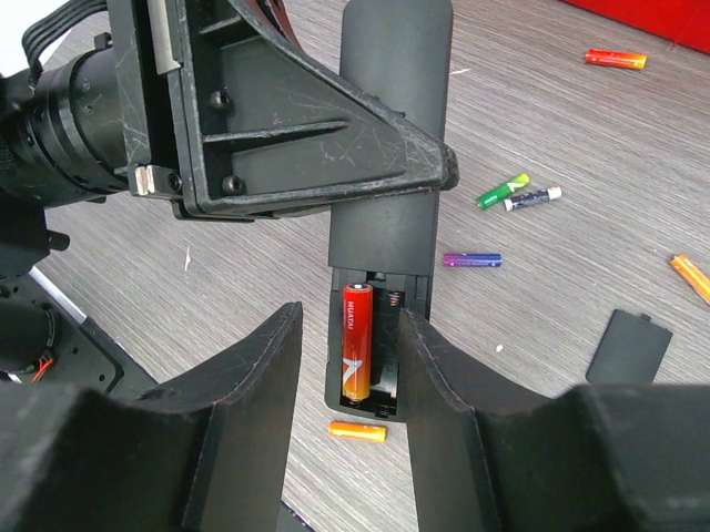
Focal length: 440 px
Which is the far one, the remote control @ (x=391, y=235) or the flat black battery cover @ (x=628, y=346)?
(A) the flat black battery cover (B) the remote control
A
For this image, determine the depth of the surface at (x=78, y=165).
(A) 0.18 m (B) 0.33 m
A
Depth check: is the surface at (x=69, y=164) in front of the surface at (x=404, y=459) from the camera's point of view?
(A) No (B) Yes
B
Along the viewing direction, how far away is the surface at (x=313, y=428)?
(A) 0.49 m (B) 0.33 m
B
